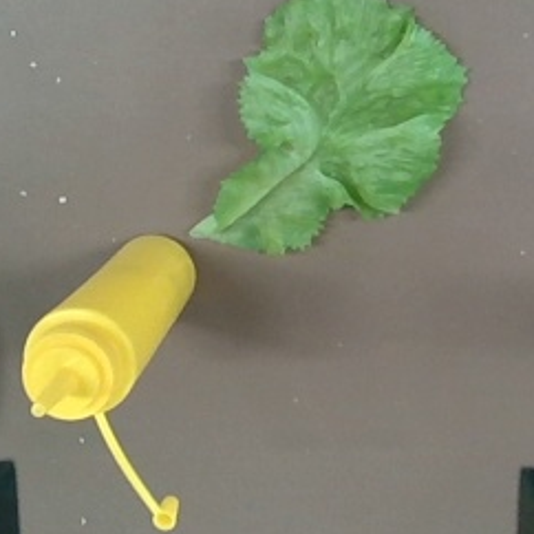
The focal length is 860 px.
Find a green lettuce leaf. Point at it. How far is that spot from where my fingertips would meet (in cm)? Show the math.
Where the fingertips would meet: pixel (276, 486), depth: about 16.4 cm
Green lettuce leaf: pixel (349, 93), depth: about 45.9 cm
Ahead = object depth - fingertip depth = 45.9 - 16.4 = 29.5 cm
Right of the fingertips: about 2.0 cm
Down from the fingertips: about -10.4 cm
Total distance = sqrt(ahead^2 + right^2 + down^2) = sqrt(29.5^2 + 2.0^2 + (-10.4)^2) = 31.3 cm
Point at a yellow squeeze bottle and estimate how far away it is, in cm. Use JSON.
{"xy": [89, 349], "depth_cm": 34.3}
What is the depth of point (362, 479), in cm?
50.8
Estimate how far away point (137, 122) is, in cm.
47.6
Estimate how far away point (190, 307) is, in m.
0.49
